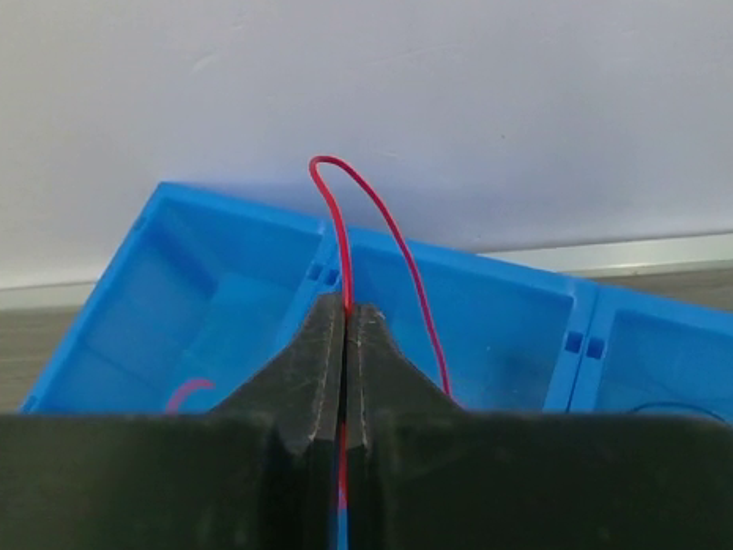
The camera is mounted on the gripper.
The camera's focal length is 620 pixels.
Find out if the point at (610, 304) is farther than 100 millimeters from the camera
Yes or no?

Yes

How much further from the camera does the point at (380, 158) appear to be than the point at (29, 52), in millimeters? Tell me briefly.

70 millimeters, approximately.

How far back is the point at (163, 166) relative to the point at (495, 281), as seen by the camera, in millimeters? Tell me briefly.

It's 70 millimeters farther away.

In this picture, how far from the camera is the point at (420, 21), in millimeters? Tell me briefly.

It's about 305 millimeters away.

